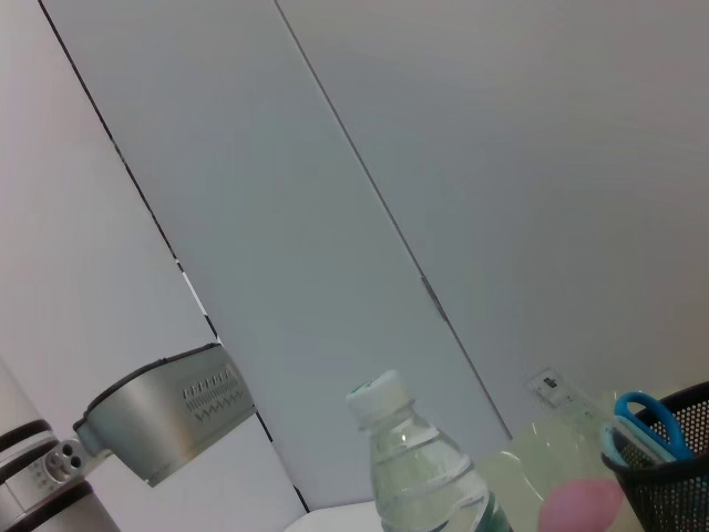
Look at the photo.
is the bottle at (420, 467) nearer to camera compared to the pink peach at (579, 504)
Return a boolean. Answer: true
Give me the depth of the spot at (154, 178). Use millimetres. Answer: 906 mm
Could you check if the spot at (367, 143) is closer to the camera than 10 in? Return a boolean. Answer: false
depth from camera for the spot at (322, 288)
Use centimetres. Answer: 74.7 cm
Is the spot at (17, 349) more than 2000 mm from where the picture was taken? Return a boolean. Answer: false
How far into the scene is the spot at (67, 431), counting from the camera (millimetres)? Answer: 793 mm
